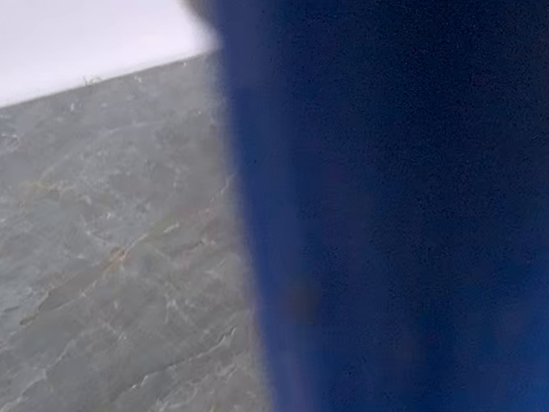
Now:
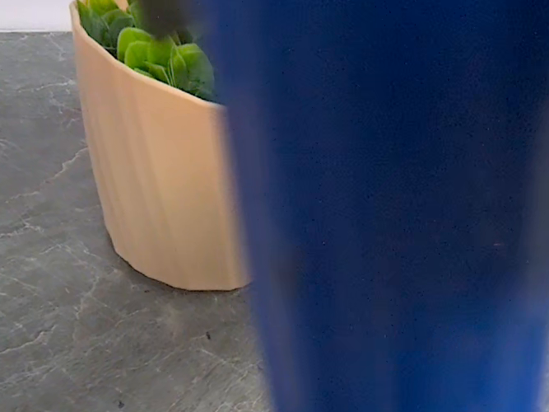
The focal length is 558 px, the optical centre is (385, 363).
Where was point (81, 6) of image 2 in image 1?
hidden
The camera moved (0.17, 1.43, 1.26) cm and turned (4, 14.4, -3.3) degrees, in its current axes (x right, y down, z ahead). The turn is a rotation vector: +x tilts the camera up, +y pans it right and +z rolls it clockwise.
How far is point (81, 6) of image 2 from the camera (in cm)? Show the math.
Same point in image 1: hidden, so can't triangulate
Depth ≈ 26.9 cm
